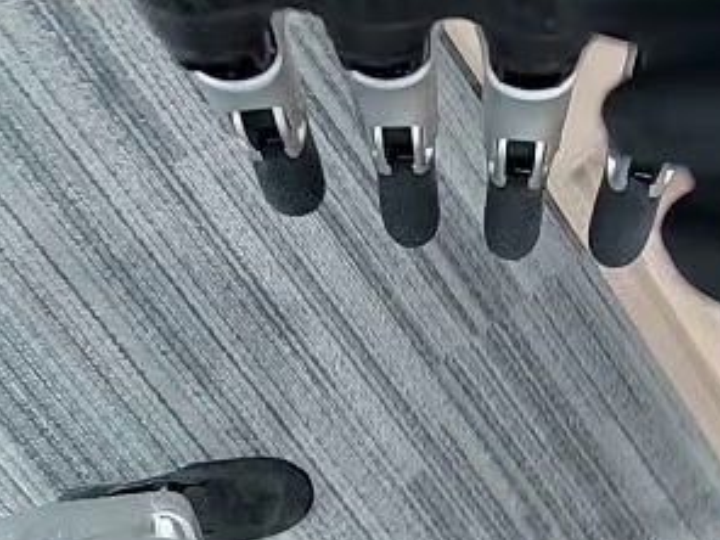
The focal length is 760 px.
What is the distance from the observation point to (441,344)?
0.66 metres

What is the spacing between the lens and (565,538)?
64.4cm

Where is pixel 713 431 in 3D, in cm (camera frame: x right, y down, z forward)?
(34.1, 15.2, 68.6)

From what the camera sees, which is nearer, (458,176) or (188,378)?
(188,378)

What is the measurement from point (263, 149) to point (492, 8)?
101 millimetres

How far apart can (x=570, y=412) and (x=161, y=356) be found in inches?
13.94

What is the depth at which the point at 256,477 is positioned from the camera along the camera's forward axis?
58.0 cm

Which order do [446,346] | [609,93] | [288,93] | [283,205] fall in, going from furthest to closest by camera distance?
[446,346], [283,205], [288,93], [609,93]

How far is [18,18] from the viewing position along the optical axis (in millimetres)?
632

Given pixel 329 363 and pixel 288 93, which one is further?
pixel 329 363

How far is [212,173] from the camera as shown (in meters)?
0.64

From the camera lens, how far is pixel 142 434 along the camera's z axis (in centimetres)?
58.6

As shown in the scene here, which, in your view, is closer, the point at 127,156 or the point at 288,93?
the point at 288,93

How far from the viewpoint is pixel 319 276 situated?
64.2 centimetres

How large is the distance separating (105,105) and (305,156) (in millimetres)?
486

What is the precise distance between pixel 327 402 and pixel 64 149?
264 millimetres

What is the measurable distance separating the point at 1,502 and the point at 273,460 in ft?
0.62

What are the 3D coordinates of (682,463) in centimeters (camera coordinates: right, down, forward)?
(31.3, 18.4, 68.9)

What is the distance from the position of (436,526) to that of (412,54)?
536 mm

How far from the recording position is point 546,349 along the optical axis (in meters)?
0.68

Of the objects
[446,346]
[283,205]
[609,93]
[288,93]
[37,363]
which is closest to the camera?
[609,93]

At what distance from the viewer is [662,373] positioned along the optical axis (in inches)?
27.71

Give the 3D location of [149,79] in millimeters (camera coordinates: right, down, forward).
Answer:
(-155, -138, 645)
